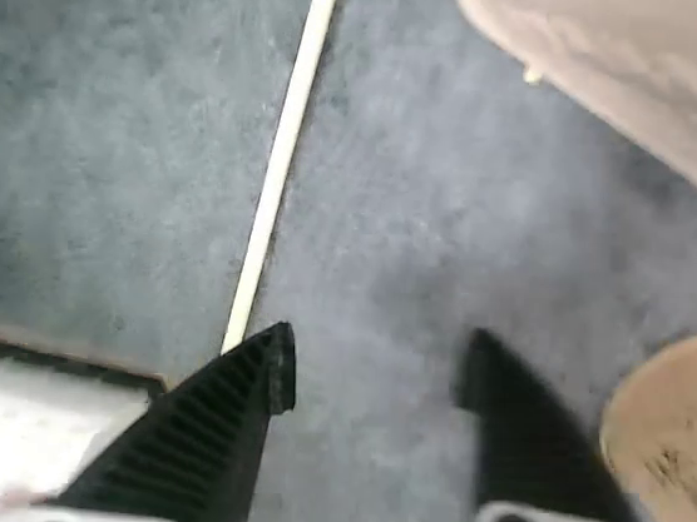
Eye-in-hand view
Please give distance of the single chopstick @ column 285, row 154 from pixel column 39, row 308. Tell me briefly.
Best guess: 3.9 inches.
what is distance of pixel column 39, row 308 to the camera
Tell me briefly.
Looks like 7.4 inches.
How far from the camera would you say pixel column 375, row 496 is? Answer in a sentence.
That's 8.7 inches.
Depth reading at the single chopstick @ column 285, row 154? Tell me briefly.
Close to 6.6 inches.
How far is it from pixel column 375, row 496 over to pixel column 13, row 169? Answer in a sentence.
I get 6.7 inches.
checking depth order, pixel column 372, row 24 or pixel column 174, row 278 nearer the camera? Tell me briefly.
Going with pixel column 372, row 24.
Give me the depth of pixel column 337, row 470. Tell me briefly.
Approximately 8.4 inches.
